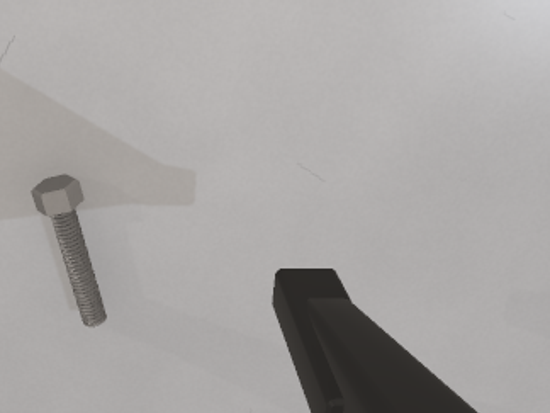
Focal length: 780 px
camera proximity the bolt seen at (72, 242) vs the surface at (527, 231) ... The bolt seen at (72, 242).
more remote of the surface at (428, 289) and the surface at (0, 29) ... The surface at (428, 289).
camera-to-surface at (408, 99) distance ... 15 centimetres.
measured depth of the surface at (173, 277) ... 15 centimetres.
